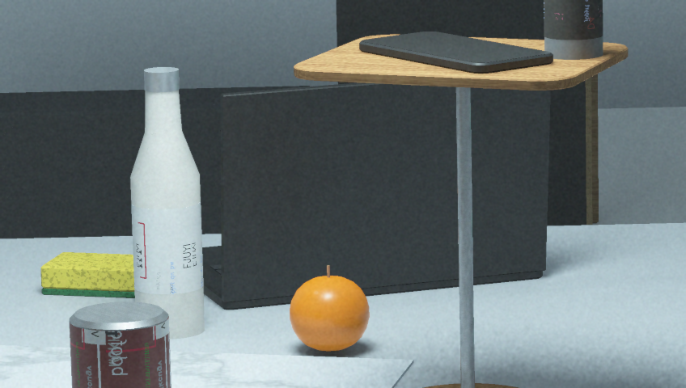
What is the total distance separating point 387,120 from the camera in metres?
2.743

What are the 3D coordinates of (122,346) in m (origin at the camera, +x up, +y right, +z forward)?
(-0.112, -0.161, 2.245)

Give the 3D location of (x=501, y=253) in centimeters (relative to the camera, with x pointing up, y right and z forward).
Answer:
(-5.5, 14.5, 281.6)

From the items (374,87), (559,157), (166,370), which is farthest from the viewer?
(559,157)

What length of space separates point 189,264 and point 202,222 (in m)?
1.811

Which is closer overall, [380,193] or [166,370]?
[166,370]

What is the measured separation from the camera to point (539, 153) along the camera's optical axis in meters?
2.800

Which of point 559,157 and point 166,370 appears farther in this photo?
point 559,157

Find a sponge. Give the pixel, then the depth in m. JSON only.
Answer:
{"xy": [89, 275], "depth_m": 2.805}

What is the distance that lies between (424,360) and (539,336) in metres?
0.124

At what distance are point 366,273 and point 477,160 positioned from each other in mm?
144

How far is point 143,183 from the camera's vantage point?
8.617ft

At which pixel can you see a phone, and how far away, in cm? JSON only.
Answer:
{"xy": [456, 52], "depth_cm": 230.6}

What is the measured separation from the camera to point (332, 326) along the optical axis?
8.382 ft

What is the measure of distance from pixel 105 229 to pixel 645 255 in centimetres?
165.6

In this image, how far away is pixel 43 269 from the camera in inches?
110.85

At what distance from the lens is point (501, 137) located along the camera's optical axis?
2.784m

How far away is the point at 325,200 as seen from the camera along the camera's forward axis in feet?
9.007

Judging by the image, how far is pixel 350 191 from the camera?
9.024ft
